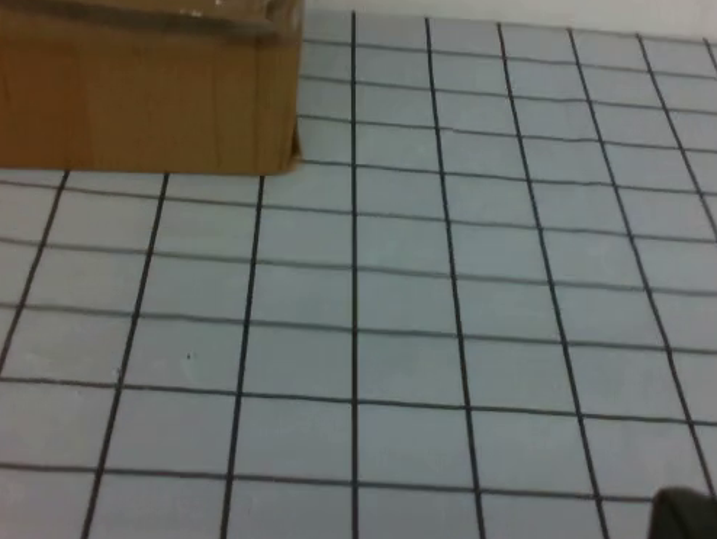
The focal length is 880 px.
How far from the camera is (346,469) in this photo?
0.339 m

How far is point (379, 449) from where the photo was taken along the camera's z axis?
1.137 feet

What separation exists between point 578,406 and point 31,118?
275mm

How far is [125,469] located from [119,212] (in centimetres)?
14.1

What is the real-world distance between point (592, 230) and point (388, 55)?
0.174 metres

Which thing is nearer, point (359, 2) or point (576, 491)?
point (576, 491)

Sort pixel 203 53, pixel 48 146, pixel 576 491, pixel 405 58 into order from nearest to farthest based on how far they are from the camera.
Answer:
1. pixel 576 491
2. pixel 203 53
3. pixel 48 146
4. pixel 405 58

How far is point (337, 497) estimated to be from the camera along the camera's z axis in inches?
12.97

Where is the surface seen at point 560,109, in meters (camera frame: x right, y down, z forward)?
(0.119, -0.094, 0.527)

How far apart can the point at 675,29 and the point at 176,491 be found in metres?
0.462

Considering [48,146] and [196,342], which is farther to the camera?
[48,146]

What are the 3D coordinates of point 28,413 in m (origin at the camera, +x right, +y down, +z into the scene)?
(-0.127, 0.056, 0.340)

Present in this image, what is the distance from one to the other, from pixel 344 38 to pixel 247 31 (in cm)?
18.0

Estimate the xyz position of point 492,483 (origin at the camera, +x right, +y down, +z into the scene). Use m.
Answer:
(0.053, 0.084, 0.342)

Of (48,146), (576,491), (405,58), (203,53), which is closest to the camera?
(576,491)

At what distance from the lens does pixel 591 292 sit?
0.423 metres

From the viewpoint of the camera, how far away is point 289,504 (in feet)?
1.067

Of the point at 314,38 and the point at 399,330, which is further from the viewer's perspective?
the point at 314,38

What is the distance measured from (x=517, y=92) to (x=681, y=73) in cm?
11.8

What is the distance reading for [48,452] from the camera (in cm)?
32.9

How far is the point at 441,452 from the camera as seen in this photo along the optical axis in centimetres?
34.9

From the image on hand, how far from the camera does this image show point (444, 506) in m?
0.332

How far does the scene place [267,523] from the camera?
0.319 m
